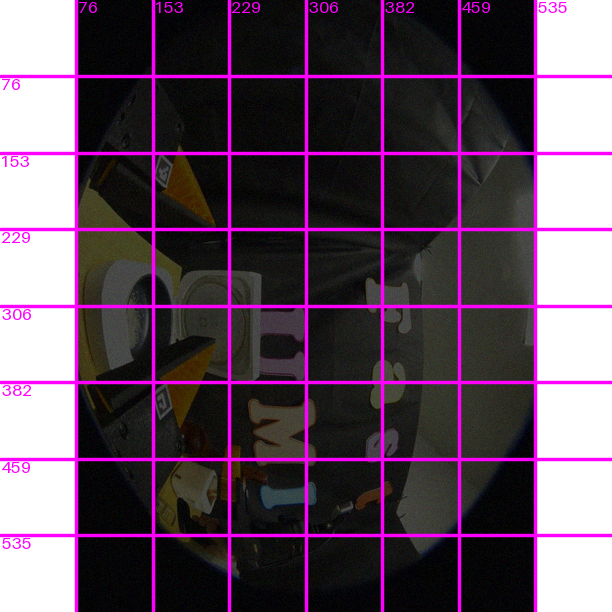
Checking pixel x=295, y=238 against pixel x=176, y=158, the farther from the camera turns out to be pixel x=295, y=238.
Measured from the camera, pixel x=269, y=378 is 28 inches away.
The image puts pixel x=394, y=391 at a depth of 32 inches.
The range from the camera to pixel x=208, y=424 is 24 inches.
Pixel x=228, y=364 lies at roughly 15 inches from the camera.
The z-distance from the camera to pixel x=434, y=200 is 21 inches.
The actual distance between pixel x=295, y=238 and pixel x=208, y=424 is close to 34 inches.
